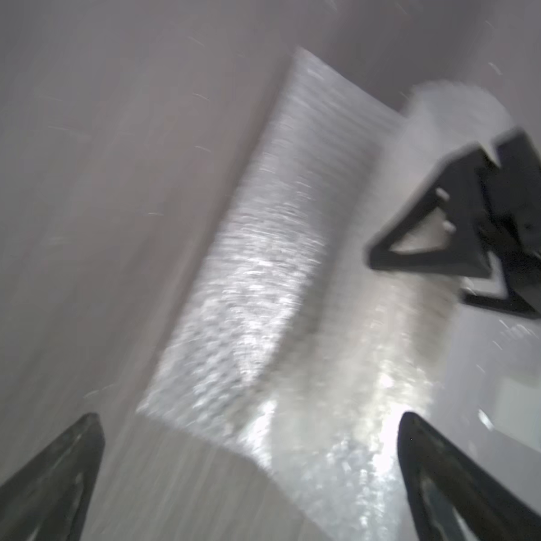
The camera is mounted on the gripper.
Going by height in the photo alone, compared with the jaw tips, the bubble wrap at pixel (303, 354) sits higher.
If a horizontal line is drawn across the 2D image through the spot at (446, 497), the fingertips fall above it.
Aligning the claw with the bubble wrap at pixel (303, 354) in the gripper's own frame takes 0.051 meters to the right and 0.083 meters down.
